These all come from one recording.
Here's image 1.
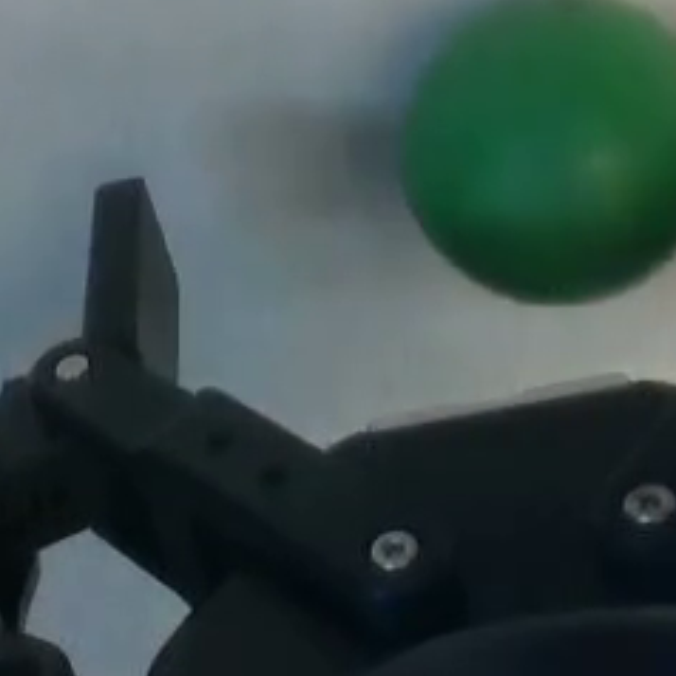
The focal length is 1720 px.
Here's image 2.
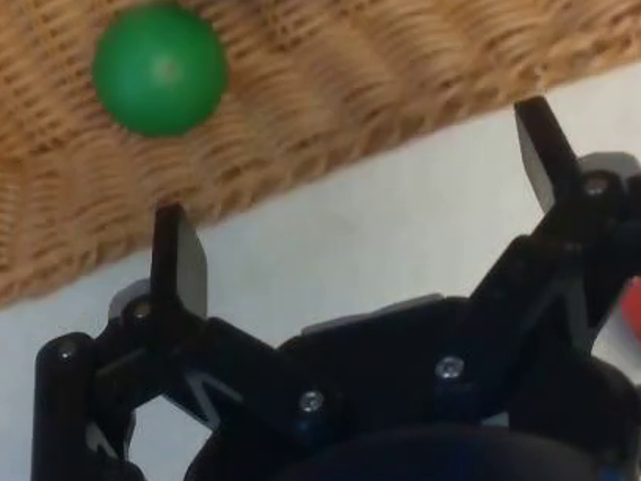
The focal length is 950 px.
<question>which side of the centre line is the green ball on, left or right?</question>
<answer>Left</answer>
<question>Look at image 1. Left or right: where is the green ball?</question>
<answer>Right</answer>
